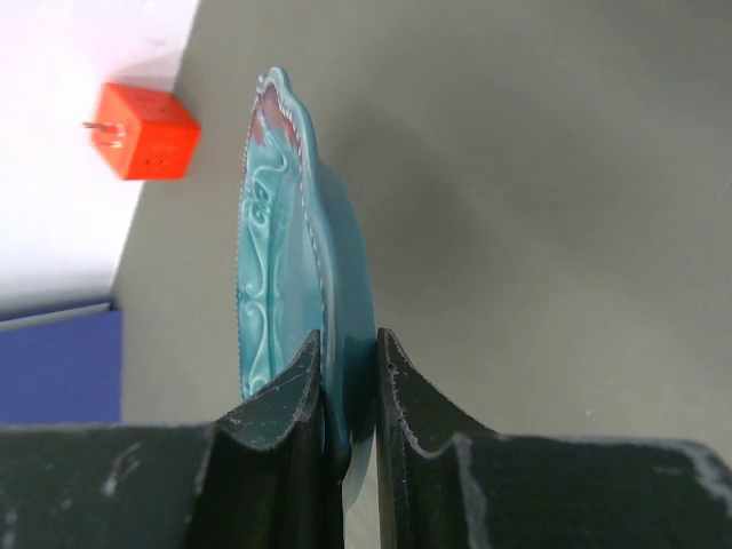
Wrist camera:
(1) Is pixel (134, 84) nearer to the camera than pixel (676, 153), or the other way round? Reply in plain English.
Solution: Should be pixel (676, 153).
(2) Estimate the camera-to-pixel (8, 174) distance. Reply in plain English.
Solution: 37.2cm from the camera.
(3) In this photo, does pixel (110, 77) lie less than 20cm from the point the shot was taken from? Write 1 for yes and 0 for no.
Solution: 0
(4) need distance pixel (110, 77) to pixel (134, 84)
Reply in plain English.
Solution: Roughly 2.0cm in a straight line.
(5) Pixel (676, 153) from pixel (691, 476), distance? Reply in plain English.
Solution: They're about 21.7cm apart.
